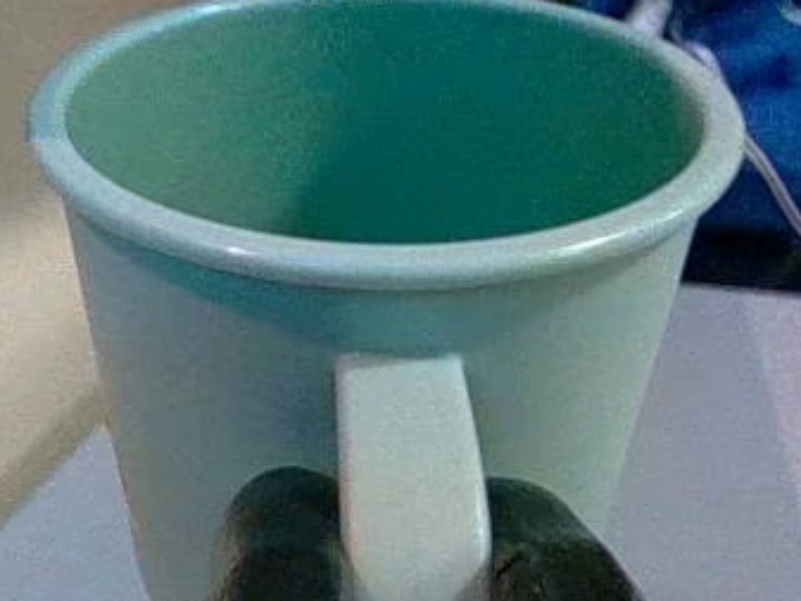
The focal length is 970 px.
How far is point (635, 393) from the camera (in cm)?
11.6
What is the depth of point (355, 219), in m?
0.16
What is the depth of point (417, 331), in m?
0.09
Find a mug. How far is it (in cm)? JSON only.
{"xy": [381, 222], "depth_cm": 15.9}
